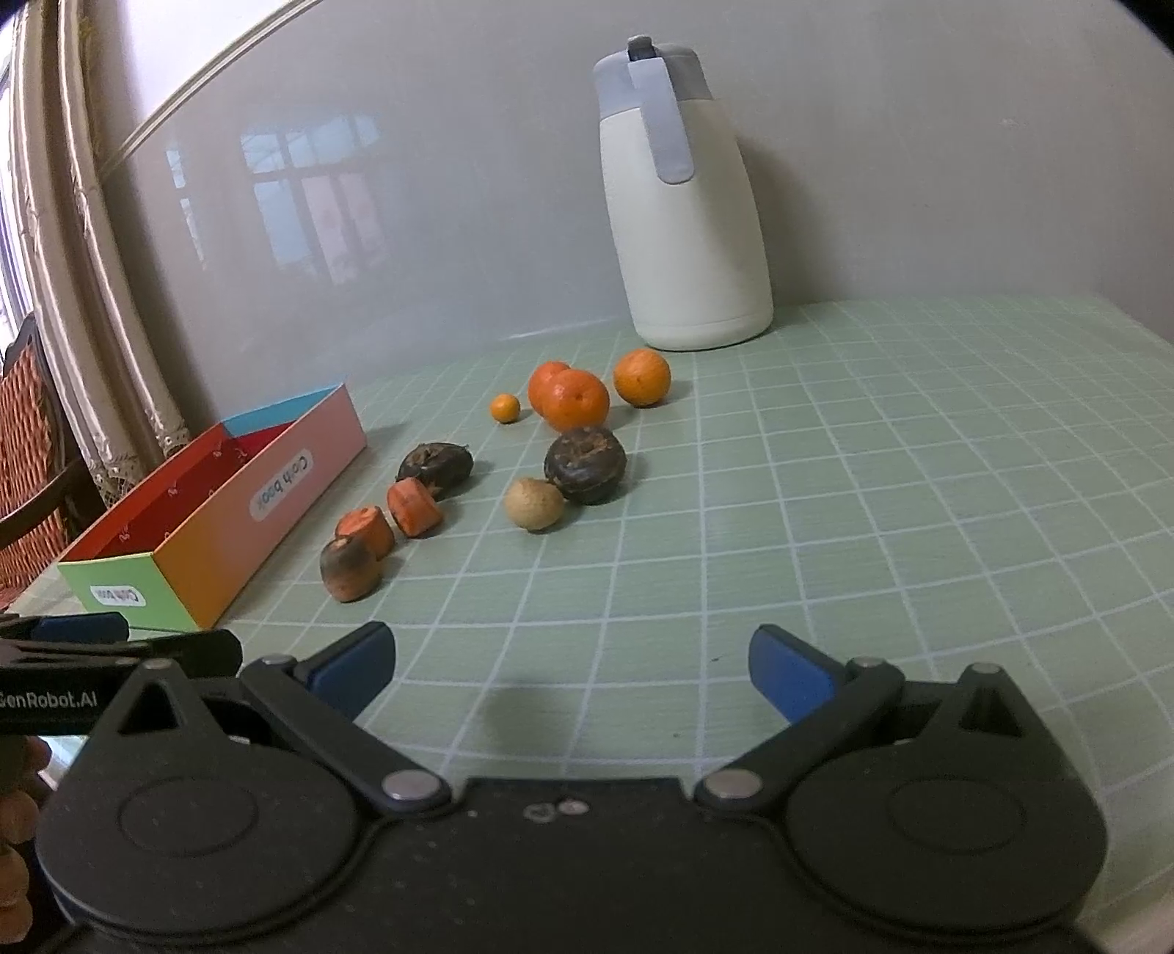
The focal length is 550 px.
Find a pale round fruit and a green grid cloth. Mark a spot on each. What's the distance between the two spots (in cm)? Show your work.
Pale round fruit: pixel (535, 503), depth: about 24.9 cm
Green grid cloth: pixel (880, 478), depth: about 22.5 cm
Offset in the image plane: about 16.0 cm
Depth offset = 24.9 - 22.5 = 2.4 cm
Distance = sqrt(offset in the image plane^2 + depth offset^2) = sqrt(16.0^2 + 2.4^2) = 16.2 cm
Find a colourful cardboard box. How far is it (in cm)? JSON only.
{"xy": [219, 514], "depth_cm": 27.3}
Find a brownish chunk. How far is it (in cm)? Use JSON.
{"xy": [350, 567], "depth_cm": 24.2}
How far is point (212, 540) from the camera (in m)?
0.26
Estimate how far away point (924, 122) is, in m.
0.36
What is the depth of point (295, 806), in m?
0.05
